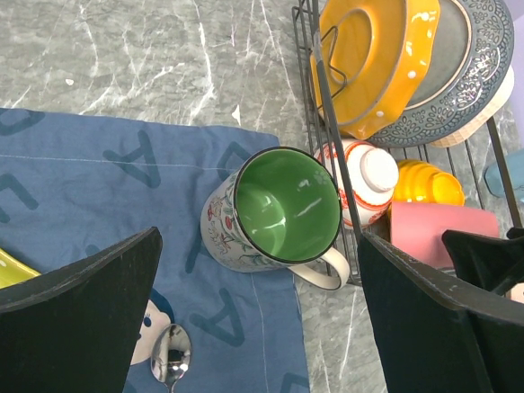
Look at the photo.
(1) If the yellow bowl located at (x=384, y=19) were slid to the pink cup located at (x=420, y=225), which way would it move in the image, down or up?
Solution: Down.
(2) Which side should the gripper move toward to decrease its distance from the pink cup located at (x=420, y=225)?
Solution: Right.
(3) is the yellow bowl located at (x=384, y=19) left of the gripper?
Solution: No.
